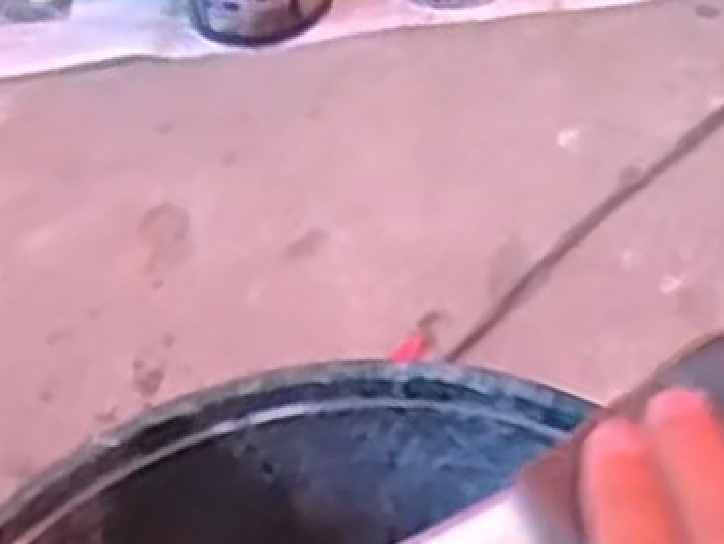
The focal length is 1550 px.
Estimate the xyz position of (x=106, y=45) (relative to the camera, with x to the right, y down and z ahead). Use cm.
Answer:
(-17.8, -15.8, 109.7)

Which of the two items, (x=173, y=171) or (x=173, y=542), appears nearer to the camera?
(x=173, y=542)

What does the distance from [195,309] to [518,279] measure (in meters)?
0.193

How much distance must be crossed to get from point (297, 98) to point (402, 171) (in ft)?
0.329

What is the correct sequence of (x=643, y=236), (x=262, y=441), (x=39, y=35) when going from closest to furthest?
(x=262, y=441)
(x=643, y=236)
(x=39, y=35)

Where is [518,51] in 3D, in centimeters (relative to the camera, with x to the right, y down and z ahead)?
(10.4, -14.7, 102.7)

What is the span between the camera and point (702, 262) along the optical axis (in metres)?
0.889

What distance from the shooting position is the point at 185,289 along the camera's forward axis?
0.951 meters

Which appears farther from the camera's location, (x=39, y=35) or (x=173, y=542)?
(x=39, y=35)

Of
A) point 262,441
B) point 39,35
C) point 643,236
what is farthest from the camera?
point 39,35

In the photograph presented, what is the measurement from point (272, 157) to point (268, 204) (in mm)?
40

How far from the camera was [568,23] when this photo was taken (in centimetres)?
104.6

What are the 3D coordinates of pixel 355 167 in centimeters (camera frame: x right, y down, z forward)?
(-0.4, -6.6, 99.0)

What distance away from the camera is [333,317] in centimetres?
92.2

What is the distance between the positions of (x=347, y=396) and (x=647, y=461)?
19.3 centimetres

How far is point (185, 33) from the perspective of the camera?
1.092 m

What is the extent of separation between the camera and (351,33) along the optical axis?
1.067 metres

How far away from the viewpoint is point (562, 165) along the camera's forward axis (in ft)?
3.151

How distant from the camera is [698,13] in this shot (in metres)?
1.038

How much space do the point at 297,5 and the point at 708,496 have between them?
78.1 centimetres

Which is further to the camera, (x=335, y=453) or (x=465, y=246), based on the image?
(x=465, y=246)

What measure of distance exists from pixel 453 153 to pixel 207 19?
20.8 centimetres

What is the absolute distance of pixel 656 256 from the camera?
90.1 cm
